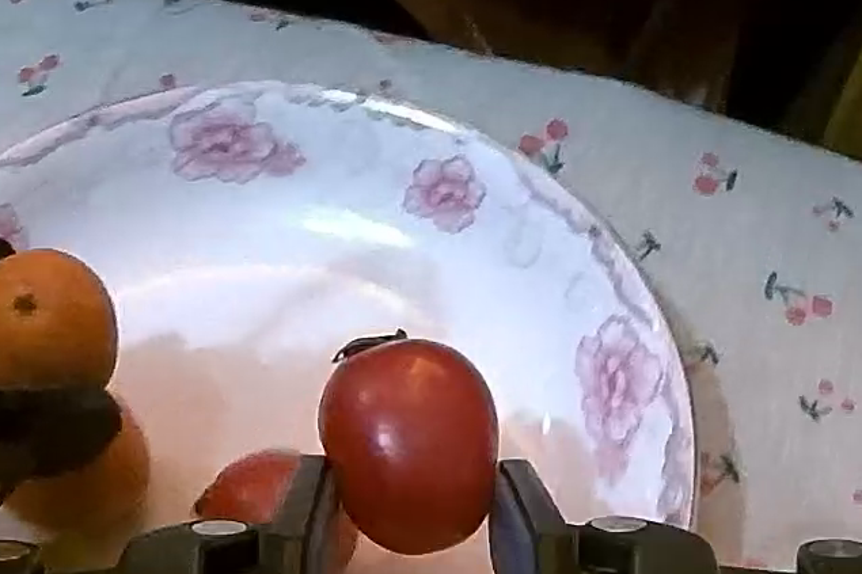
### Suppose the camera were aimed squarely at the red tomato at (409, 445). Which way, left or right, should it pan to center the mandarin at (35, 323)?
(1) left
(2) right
1

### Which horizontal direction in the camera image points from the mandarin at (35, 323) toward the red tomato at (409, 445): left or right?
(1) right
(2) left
1

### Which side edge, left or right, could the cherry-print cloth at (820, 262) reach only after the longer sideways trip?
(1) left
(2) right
1

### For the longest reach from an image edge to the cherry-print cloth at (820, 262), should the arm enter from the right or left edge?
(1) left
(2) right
1

